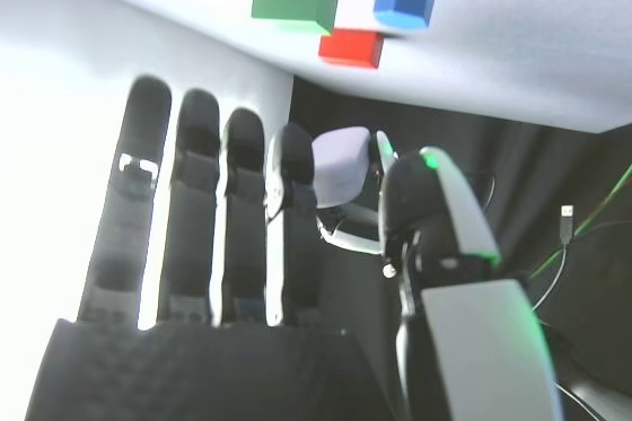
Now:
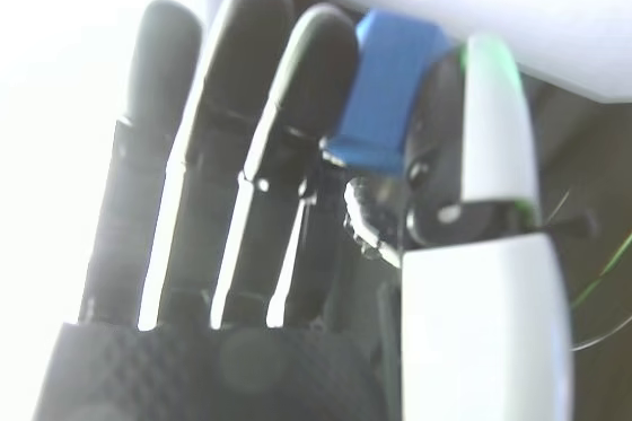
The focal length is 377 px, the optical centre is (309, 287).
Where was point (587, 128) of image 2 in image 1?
[580, 166]
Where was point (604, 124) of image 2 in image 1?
[594, 161]
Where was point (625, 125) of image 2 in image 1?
[612, 160]
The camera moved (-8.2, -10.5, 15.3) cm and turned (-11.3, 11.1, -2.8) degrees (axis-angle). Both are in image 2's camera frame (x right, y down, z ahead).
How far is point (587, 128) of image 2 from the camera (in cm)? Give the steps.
Same point in image 1: (580, 166)
Lens distortion: too large to triangulate
Depth ≈ 72.8 cm
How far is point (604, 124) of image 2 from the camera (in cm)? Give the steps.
Same point in image 1: (594, 161)
Lens distortion: too large to triangulate
Depth ≈ 71.0 cm
